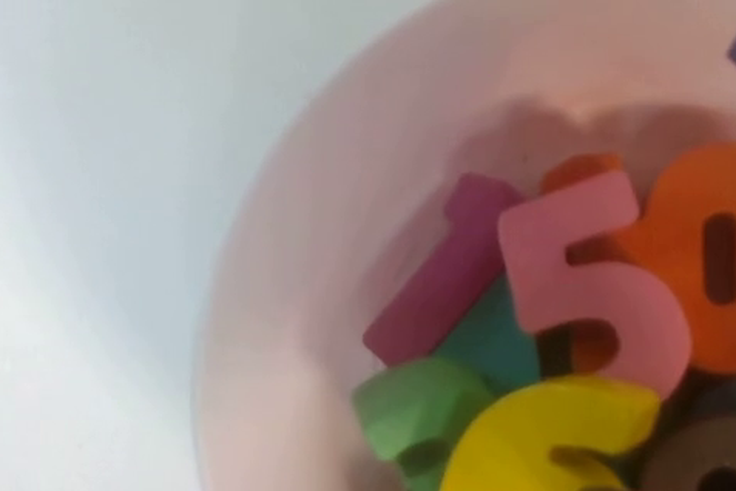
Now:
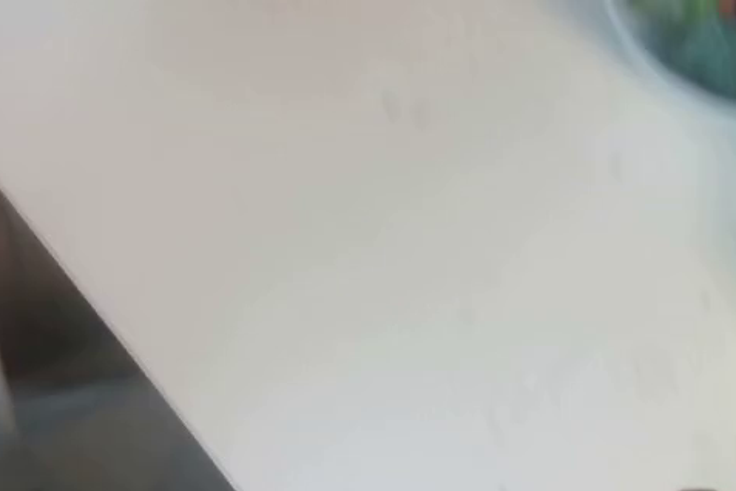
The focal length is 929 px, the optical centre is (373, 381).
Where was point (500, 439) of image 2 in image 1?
out of view
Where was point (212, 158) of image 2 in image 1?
out of view
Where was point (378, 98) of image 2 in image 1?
out of view
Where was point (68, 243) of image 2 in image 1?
out of view
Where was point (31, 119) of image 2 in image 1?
out of view
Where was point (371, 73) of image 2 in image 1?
out of view
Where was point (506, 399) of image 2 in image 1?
out of view
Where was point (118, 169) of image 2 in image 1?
out of view
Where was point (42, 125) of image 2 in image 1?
out of view
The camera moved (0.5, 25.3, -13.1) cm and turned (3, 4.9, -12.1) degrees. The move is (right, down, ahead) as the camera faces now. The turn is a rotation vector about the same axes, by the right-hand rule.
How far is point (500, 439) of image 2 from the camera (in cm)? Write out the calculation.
Same point in image 1: out of view, so can't triangulate
Depth by eye ≈ 30.2 cm
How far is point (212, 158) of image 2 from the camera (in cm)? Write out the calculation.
Same point in image 1: out of view, so can't triangulate
Depth by eye ≈ 31.7 cm
